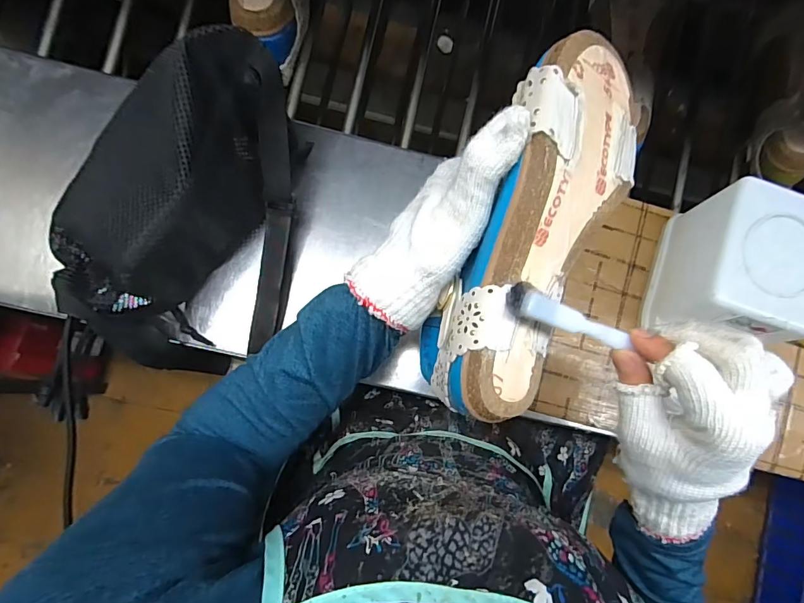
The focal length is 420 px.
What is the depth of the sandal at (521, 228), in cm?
25.2
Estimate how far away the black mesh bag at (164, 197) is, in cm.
35.7
